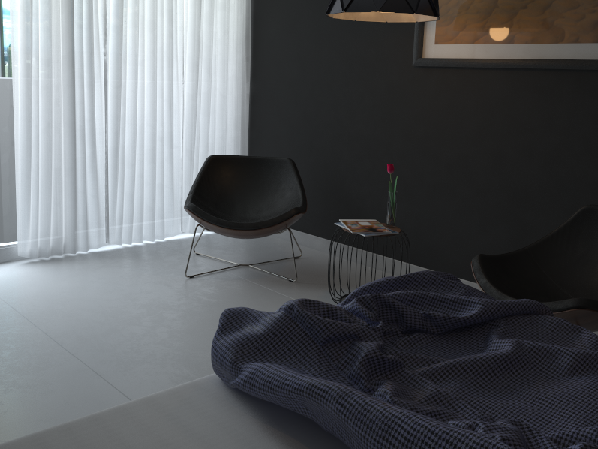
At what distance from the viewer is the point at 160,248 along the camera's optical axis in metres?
4.73

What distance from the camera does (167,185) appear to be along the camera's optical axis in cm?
488

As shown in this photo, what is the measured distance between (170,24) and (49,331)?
239 cm

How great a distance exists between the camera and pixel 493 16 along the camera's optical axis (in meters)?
3.58

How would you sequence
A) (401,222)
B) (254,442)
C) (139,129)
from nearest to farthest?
1. (254,442)
2. (401,222)
3. (139,129)

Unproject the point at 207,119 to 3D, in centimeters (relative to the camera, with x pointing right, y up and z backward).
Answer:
(-69, 80, -496)

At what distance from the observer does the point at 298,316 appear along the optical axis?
1.73 m

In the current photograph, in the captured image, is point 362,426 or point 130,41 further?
point 130,41

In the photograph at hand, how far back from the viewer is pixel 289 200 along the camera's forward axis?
4.41 meters

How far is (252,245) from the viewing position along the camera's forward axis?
4900mm

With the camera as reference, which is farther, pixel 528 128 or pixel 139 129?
pixel 139 129

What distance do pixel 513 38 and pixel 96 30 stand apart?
260cm

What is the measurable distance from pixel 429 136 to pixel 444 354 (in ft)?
7.86

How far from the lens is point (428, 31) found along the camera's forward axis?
154 inches

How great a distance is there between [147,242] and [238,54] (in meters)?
1.59

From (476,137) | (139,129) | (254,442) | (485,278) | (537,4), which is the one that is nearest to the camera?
(254,442)

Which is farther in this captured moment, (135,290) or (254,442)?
(135,290)

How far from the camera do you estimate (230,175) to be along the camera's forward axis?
15.0ft

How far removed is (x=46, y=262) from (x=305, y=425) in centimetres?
315

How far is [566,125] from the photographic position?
11.1ft

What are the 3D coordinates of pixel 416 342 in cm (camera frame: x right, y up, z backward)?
(32, -32, -186)

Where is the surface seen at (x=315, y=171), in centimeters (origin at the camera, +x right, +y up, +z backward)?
(12, 38, -478)

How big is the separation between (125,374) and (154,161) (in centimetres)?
223
